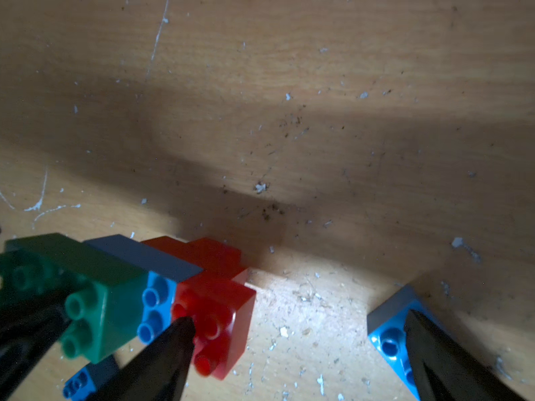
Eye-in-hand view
> Seen from the camera, in which direction would pushing the square dark blue lego brick @ x=385, y=320 sideways first bring it nearer to the green brick @ x=106, y=313: right or left?
left
> Would the test x < width / 2 evaluate to true for the green brick @ x=106, y=313?
yes
